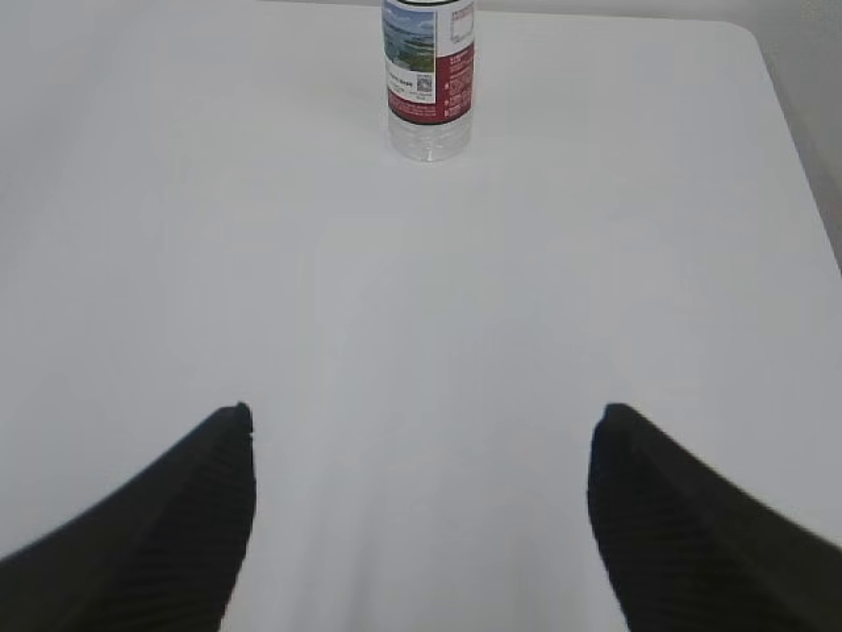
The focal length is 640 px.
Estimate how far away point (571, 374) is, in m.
0.374
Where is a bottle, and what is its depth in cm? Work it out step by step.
Position in the image: (428, 33)
Edge pixels: (387, 80), (472, 80)
Apparent span = 472 − 387 = 85 px
True span ≈ 6.0 cm
Distance = focal length × true span / apparent span = 640 × 6.0 / 85 = 45.2 cm
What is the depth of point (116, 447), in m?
0.350
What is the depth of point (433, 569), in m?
0.310
